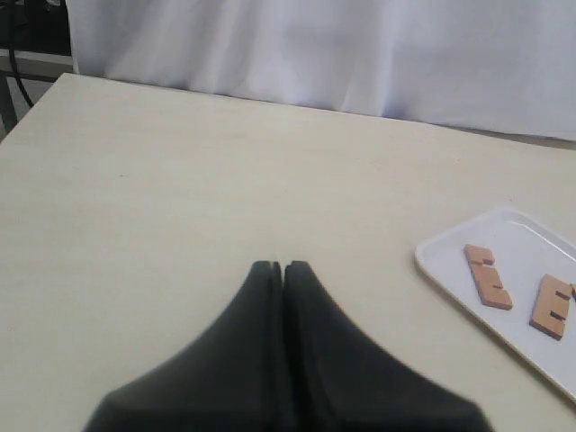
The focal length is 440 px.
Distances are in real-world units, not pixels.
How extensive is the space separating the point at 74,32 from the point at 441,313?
56.9 cm

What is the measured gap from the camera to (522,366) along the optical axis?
1.110 feet

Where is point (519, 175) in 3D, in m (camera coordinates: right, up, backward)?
(0.314, 0.028, -0.602)

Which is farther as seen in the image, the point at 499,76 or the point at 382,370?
the point at 499,76

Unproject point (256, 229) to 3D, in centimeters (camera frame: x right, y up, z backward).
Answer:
(-2.8, -3.2, -41.8)

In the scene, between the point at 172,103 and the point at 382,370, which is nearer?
the point at 382,370

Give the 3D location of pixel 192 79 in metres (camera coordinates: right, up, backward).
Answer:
(-0.136, 0.168, -0.641)

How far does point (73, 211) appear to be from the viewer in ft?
1.302

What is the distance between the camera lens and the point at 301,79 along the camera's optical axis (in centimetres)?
64.4

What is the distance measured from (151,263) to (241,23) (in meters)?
0.372

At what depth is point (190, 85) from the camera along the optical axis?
646mm

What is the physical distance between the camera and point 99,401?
264 millimetres

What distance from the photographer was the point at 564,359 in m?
0.350

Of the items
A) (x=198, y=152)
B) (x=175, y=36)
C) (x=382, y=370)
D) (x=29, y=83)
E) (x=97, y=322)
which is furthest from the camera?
(x=29, y=83)

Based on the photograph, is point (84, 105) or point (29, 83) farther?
point (29, 83)

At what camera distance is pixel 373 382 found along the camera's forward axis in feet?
0.205

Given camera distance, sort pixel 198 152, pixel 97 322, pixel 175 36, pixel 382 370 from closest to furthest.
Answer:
1. pixel 382 370
2. pixel 97 322
3. pixel 198 152
4. pixel 175 36

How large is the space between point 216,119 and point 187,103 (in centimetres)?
5.7

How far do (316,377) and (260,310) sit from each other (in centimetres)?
2.6

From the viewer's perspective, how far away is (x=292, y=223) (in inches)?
17.09

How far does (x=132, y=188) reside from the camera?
1.441 feet

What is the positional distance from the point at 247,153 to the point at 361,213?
157 mm
